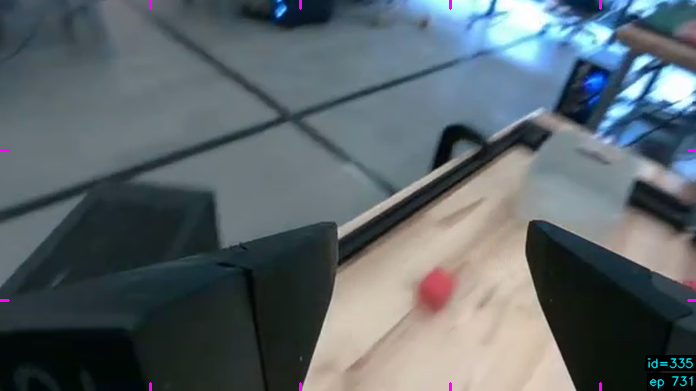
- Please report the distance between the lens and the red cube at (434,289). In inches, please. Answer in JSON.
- {"answer_in": 17.5}
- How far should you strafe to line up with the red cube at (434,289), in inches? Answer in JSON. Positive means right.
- {"right_in": 1.2}
